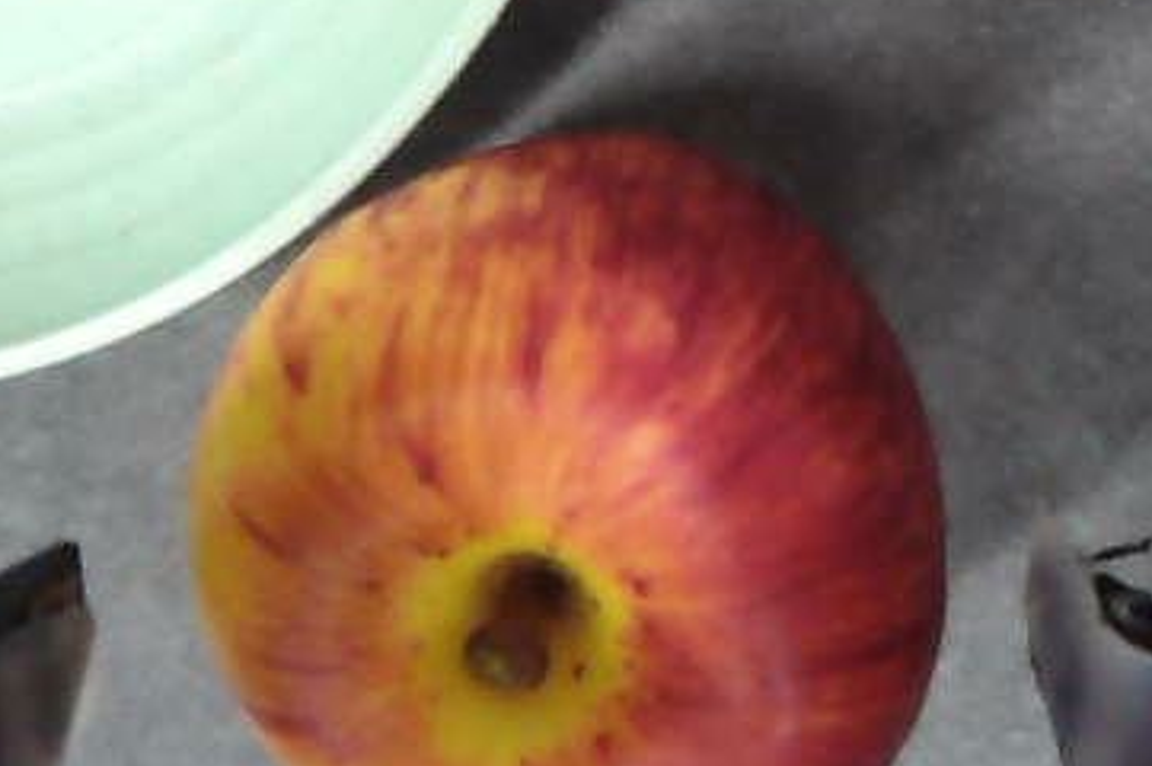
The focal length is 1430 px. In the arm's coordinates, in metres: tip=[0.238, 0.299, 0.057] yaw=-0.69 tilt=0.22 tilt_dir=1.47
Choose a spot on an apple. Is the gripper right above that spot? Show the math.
Apple: pixel (569, 518)
Going straight down, the gripper lands at: (569, 586)
Offset right in the picture ≈ 0.003 m
Offset up in the picture ≈ 0.013 m
Picture right, in the arm's axes = (cos(yaw), sin(yaw)) = (cos(-0.69), sin(-0.69)) = (0.771, -0.637)
Picture up, in the arm's axes = (-sin(yaw), cos(yaw)) = (0.637, 0.771)
Move = offset right × picture right + offset up × picture up = 0.003 × (0.771, -0.637) + 0.013 × (0.637, 0.771) = (0.011, 0.008) m
Target = tip + move = (0.238, 0.299) + (0.011, 0.008) = (0.249, 0.307) m
Distance to move = √(0.011² + 0.008²) = 0.014 m
Lined up (within 0.02 m)? 0.014 < 0.02, so yes
